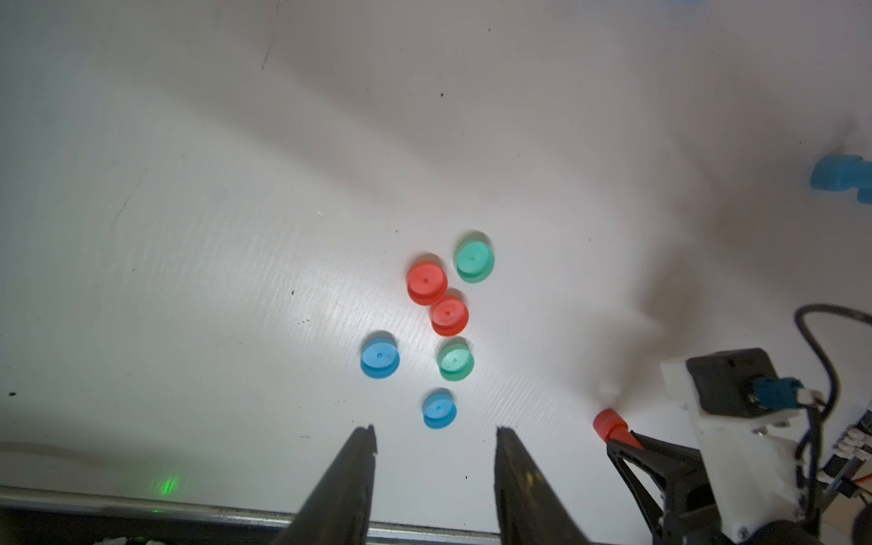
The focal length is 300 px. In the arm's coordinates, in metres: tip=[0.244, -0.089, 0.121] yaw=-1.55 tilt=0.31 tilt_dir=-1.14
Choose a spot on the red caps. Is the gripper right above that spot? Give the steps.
Red caps: pixel (427, 281)
Going straight down, the gripper lands at: (385, 296)
Offset right in the picture ≈ 0.027 m
Offset up in the picture ≈ 0.008 m
Picture right, in the arm's axes = (cos(yaw), sin(yaw)) = (cos(-1.55), sin(-1.55)) = (0.021, -1.000)
Picture up, in the arm's axes = (-sin(yaw), cos(yaw)) = (1.000, 0.021)
Move = offset right · picture right + offset up · picture up = 0.027 · (0.021, -1.000) + 0.008 · (1.000, 0.021) = (0.009, -0.027) m
Target = tip + move = (0.244, -0.089) + (0.009, -0.027) = (0.253, -0.116) m
Distance to move = √(0.009² + (-0.027)²) = 0.028 m
Lined up (within 0.02 m)? 0.028 ≥ 0.02, so no
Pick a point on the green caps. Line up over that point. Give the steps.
Green caps: pixel (473, 261)
Going straight down, the gripper lands at: (385, 296)
Offset right in the picture ≈ 0.059 m
Offset up in the picture ≈ 0.018 m
Picture right, in the arm's axes = (cos(yaw), sin(yaw)) = (cos(-1.55), sin(-1.55)) = (0.021, -1.000)
Picture up, in the arm's axes = (-sin(yaw), cos(yaw)) = (1.000, 0.021)
Move = offset right · picture right + offset up · picture up = 0.059 · (0.021, -1.000) + 0.018 · (1.000, 0.021) = (0.019, -0.059) m
Target = tip + move = (0.244, -0.089) + (0.019, -0.059) = (0.263, -0.148) m
Distance to move = √(0.019² + (-0.059)²) = 0.062 m
Lined up already (within 0.02 m)? 0.062 ≥ 0.02, so no
